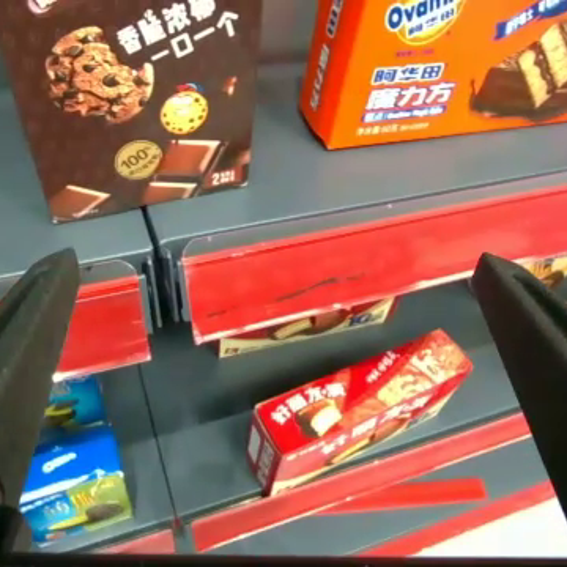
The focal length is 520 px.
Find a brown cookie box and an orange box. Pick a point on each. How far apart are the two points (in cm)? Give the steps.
Brown cookie box: at (111, 156), depth: about 19.3 cm
Orange box: at (432, 68), depth: about 22.1 cm
Offset in the image plane: about 13.9 cm
Depth offset = 22.1 - 19.3 = 2.8 cm
Total distance = sqrt(offset in the image plane^2 + depth offset^2) = sqrt(13.9^2 + 2.8^2) = 14.2 cm
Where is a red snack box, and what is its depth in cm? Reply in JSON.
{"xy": [317, 424], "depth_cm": 38.3}
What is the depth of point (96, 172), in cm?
19.6
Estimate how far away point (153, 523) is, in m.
0.410
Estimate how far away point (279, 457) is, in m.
0.374
